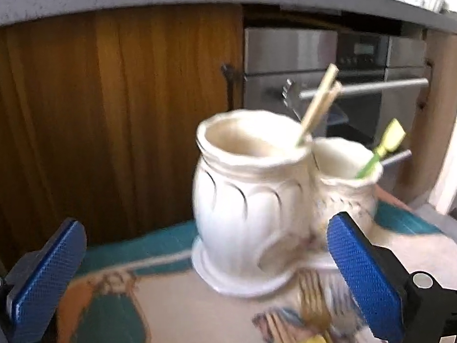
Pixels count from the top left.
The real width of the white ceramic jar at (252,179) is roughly ninety millimetres.
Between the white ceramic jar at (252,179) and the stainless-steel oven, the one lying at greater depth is the stainless-steel oven.
